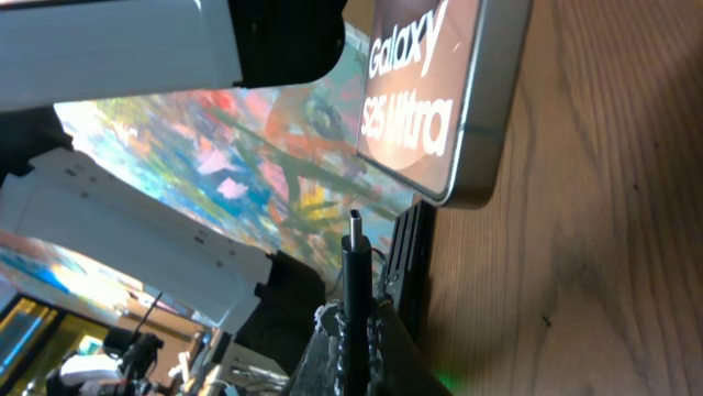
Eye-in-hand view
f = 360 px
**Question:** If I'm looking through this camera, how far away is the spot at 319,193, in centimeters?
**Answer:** 113.2 cm

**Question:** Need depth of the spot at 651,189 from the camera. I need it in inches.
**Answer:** 8.6 in

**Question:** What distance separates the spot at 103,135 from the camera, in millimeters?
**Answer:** 1180 mm

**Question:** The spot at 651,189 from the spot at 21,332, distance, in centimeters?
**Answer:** 499.2 cm

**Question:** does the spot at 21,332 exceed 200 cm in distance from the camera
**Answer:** yes

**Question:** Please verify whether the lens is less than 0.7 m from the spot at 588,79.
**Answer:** yes

